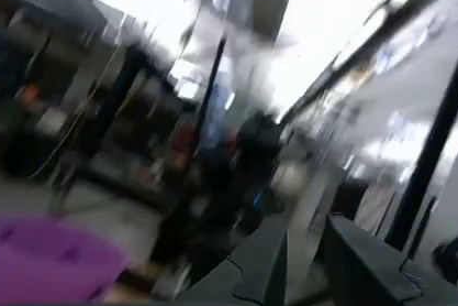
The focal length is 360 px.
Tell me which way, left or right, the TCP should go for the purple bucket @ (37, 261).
left

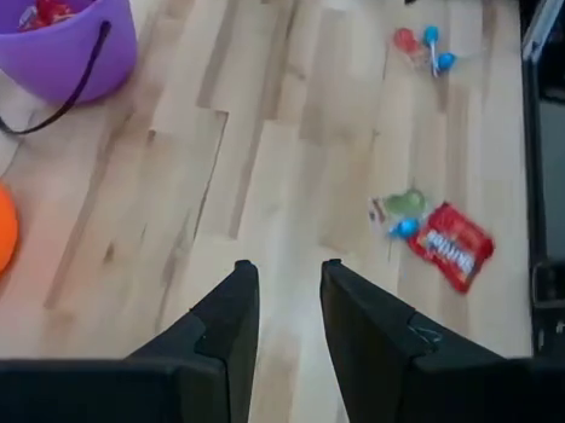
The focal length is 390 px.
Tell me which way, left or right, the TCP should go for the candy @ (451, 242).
right

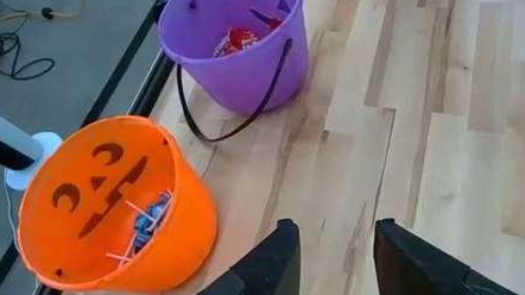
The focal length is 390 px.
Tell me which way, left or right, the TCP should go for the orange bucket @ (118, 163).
left

